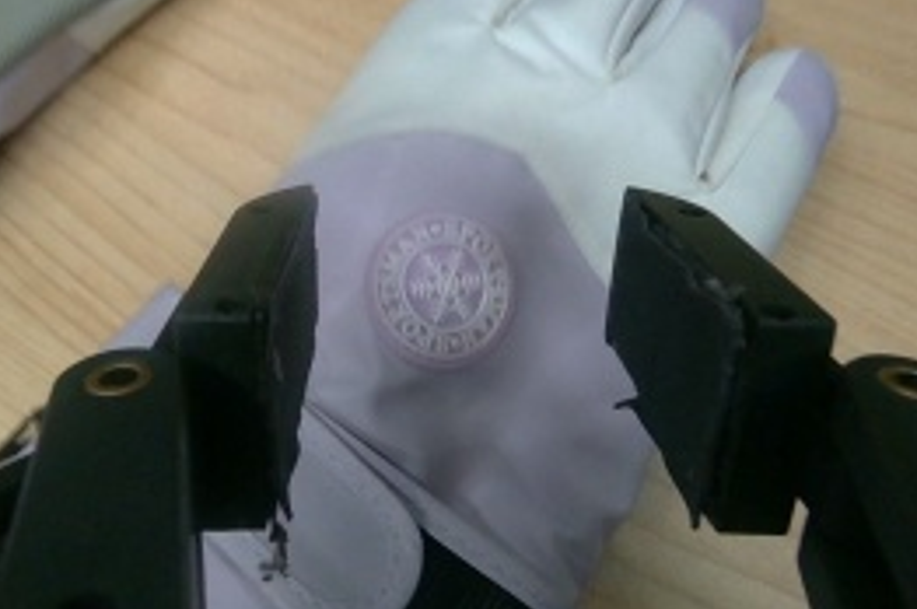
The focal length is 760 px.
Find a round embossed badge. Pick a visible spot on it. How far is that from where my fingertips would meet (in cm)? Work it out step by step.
Where the fingertips would meet: pixel (451, 260), depth ≈ 11.2 cm
Round embossed badge: pixel (439, 267), depth ≈ 16.1 cm
Ahead = object depth − fingertip depth = 16.1 − 11.2 = 4.9 cm
Right of the fingertips ≈ 0.1 cm
Down from the fingertips ≈ 0.4 cm
Straight-line distance = √(ahead² + right² + down²) = √(4.9² + 0.1² + 0.4²) = 4.9 cm
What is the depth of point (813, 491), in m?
0.071
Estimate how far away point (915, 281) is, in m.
0.186
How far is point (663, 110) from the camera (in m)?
0.179
